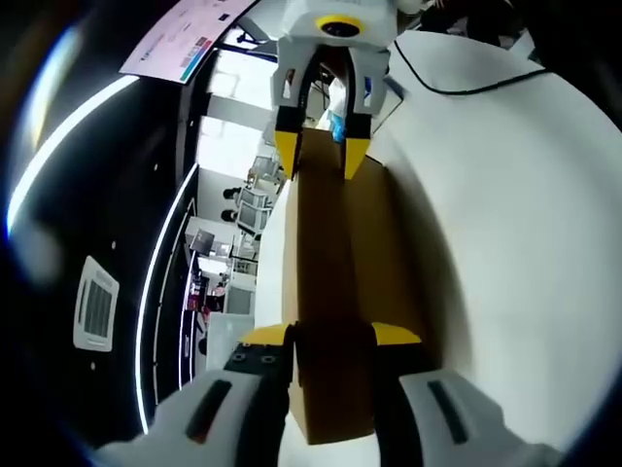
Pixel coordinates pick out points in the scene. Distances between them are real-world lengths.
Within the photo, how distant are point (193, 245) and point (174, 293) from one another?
3.22 m

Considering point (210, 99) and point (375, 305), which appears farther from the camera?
point (210, 99)

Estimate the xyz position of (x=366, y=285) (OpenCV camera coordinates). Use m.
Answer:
(0.029, 0.035, 0.141)

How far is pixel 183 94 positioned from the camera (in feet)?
7.97

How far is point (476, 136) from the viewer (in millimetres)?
149

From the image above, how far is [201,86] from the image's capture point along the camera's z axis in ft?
9.68

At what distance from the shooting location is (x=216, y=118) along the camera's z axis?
12.412 feet

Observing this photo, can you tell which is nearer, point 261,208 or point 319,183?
point 319,183

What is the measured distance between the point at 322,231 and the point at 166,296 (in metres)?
6.02

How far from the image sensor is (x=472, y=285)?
0.14 m

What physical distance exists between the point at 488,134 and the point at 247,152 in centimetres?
546.2

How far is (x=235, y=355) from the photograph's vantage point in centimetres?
7.4

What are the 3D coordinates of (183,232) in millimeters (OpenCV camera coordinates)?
(-4128, -107, 4878)

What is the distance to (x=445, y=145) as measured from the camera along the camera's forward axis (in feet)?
0.61

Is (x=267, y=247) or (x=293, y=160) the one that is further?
(x=267, y=247)

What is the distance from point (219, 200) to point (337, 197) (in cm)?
637.3

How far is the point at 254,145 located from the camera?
4571 millimetres

